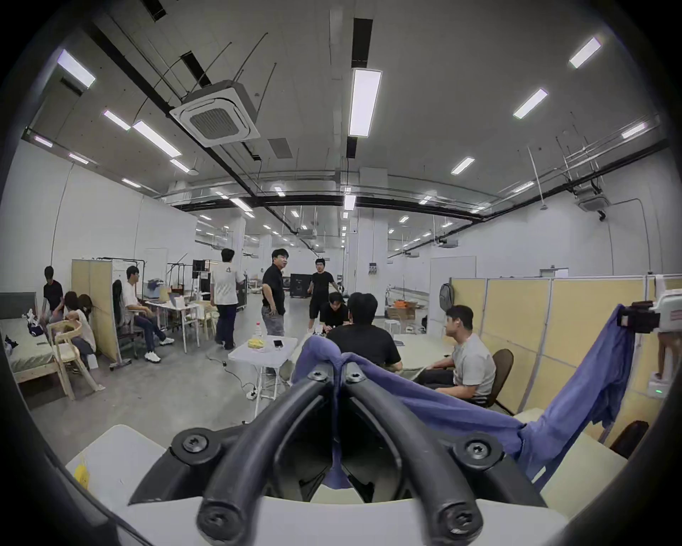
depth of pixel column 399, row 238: 7.67m
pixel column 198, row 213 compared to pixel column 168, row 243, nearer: pixel column 168, row 243
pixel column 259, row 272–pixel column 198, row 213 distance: 3.49m
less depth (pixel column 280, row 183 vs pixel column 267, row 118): pixel column 267, row 118
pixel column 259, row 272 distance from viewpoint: 7.30m
